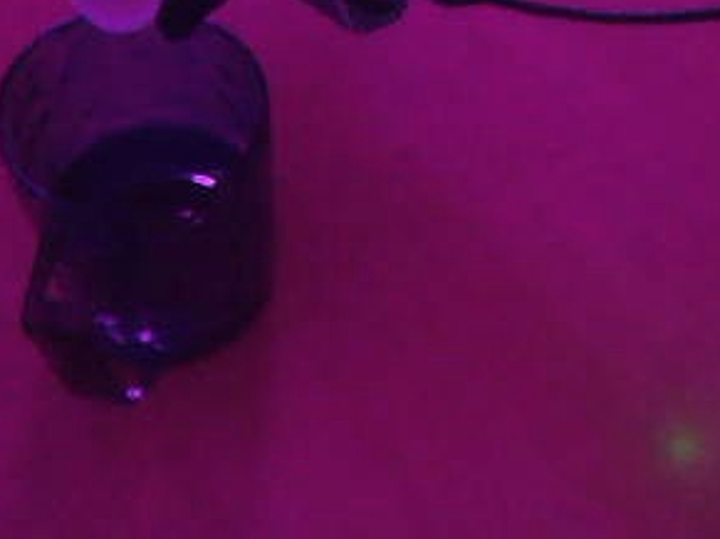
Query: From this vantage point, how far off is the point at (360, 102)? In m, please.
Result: 0.448 meters
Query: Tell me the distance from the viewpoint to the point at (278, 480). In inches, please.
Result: 14.6 inches
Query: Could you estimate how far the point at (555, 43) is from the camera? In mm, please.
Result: 466 millimeters
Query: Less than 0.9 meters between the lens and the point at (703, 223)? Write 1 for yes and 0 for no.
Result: 1
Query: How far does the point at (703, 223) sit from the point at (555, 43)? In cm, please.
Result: 10.2 centimeters
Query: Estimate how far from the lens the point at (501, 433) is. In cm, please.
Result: 37.8 centimeters
